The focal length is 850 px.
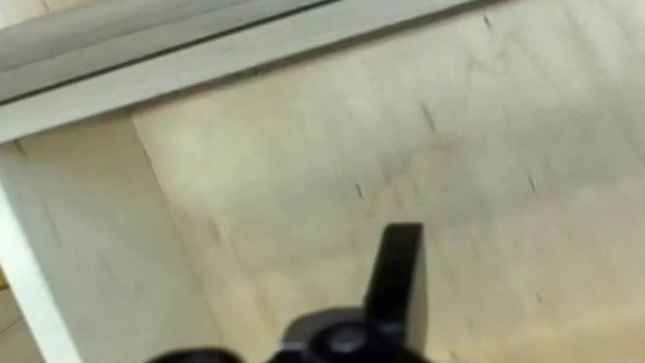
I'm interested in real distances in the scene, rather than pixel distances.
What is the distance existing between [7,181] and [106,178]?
59 mm

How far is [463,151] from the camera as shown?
1.167ft

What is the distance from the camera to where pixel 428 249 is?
0.372 m

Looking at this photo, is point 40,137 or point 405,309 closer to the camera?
point 405,309

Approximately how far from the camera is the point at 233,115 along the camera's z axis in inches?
14.91

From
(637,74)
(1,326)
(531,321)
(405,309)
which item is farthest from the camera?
(1,326)

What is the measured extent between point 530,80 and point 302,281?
13.7cm

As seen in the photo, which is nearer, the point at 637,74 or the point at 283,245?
the point at 637,74

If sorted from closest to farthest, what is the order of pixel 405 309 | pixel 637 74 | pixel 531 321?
pixel 405 309 → pixel 637 74 → pixel 531 321

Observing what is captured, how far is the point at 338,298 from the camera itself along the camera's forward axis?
0.391m

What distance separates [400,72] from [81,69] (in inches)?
5.19

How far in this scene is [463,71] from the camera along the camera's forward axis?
0.347 m

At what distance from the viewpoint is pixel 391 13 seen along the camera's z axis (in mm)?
257

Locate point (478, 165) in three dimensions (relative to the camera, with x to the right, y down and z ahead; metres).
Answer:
(0.066, -0.007, 0.356)

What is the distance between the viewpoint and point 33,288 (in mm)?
334

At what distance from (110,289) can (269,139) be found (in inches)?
3.43

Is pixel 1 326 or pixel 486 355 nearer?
pixel 486 355

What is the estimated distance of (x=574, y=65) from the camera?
13.11 inches

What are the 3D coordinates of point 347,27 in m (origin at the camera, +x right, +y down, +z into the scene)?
(0.008, -0.047, 0.261)

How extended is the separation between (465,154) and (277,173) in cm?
8.3

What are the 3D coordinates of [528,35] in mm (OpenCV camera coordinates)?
(83, -59, 335)

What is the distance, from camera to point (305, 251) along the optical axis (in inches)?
15.28

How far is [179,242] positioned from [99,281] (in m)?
0.049
